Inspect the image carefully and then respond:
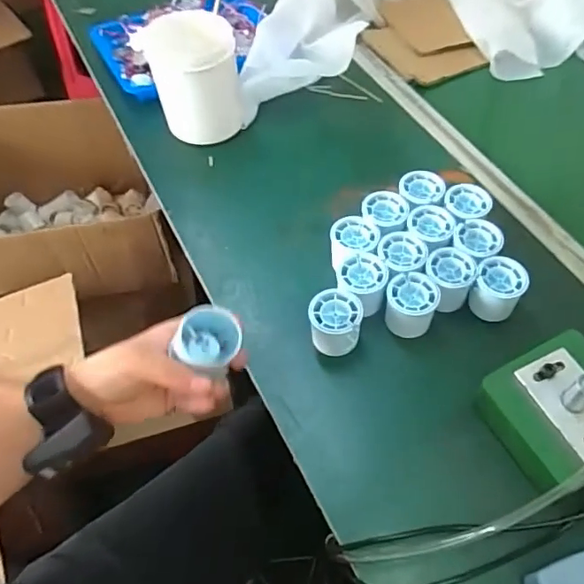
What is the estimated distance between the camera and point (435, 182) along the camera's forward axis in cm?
62.3

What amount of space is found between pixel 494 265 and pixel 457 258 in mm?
41

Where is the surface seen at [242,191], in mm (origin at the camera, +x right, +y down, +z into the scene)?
(-66, -137, 723)

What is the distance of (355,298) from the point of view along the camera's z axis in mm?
536

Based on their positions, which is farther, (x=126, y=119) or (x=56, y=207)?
(x=56, y=207)

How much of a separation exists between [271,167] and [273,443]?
1.266 feet

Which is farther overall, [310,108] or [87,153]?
[87,153]

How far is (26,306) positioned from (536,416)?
0.915 m

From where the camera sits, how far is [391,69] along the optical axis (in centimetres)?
84.8

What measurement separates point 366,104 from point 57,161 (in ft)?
3.204

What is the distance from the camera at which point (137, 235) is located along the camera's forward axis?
1.139 m

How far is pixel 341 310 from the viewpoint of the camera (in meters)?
0.534

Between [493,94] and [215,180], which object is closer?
[215,180]

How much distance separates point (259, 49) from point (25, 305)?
2.076 ft

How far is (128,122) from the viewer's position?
31.60 inches

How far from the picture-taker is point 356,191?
2.268 ft

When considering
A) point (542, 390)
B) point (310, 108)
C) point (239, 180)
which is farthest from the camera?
point (310, 108)

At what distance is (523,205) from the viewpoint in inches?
26.03

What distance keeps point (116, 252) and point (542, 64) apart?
2.997ft

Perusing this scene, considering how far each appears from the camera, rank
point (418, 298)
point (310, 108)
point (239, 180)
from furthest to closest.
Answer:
point (310, 108), point (239, 180), point (418, 298)

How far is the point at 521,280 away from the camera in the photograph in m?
0.529

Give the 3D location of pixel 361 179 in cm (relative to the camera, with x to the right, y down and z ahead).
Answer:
(9.8, -15.4, 70.8)

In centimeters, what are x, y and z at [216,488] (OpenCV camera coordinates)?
(-9.4, 24.9, 63.9)
